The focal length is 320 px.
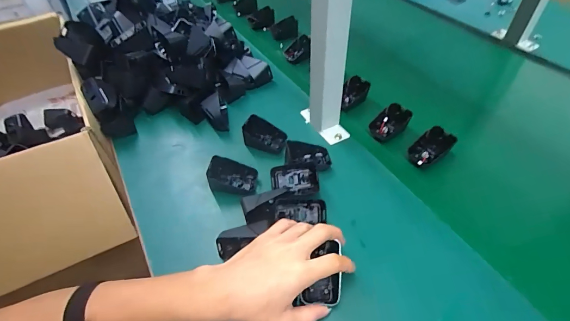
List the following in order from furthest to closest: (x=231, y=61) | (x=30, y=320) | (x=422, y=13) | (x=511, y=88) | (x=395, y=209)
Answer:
(x=422, y=13) > (x=511, y=88) > (x=231, y=61) > (x=395, y=209) > (x=30, y=320)

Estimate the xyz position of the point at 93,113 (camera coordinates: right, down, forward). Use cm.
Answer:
(-31.3, -7.6, 53.6)

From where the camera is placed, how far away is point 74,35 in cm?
57.2

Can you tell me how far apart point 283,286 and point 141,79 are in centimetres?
44.0

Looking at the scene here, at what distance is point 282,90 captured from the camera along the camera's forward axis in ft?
2.155

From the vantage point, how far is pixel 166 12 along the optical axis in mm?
690

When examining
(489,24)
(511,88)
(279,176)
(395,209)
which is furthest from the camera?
(489,24)

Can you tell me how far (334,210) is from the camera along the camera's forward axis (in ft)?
1.470

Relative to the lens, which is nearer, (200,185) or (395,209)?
(395,209)

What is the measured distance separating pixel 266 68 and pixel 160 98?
8.36 inches

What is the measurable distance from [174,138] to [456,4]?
90.6 centimetres

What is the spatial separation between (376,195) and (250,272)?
22.9cm

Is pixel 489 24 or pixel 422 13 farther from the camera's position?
pixel 422 13

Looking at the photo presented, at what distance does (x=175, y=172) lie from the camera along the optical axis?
0.512 metres

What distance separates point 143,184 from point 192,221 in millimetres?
105

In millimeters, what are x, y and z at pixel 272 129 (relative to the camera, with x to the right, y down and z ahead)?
(-22, -54, 548)

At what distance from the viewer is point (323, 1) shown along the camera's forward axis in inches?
17.99

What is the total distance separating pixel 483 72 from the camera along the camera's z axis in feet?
2.489

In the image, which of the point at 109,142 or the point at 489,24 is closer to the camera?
the point at 109,142

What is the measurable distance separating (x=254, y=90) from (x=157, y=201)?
301 millimetres

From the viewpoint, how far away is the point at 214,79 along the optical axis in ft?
2.168

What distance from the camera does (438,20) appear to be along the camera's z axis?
0.896m

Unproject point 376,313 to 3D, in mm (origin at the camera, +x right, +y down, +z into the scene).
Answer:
(103, 172, 354)
